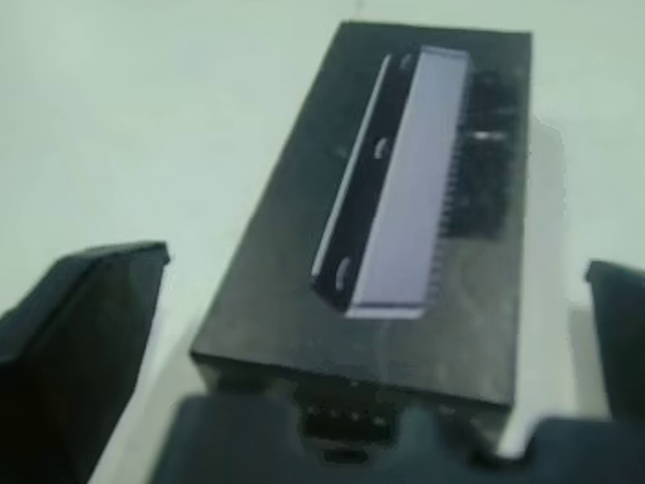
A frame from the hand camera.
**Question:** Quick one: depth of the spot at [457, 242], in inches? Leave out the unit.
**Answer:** 3.7

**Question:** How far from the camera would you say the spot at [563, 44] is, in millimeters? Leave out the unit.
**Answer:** 183

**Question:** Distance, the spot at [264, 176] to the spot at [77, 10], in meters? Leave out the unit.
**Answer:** 0.129

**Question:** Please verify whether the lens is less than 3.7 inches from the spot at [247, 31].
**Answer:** No.

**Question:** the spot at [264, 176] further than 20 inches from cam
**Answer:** No.

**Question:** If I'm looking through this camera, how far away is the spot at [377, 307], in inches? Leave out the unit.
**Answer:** 3.4

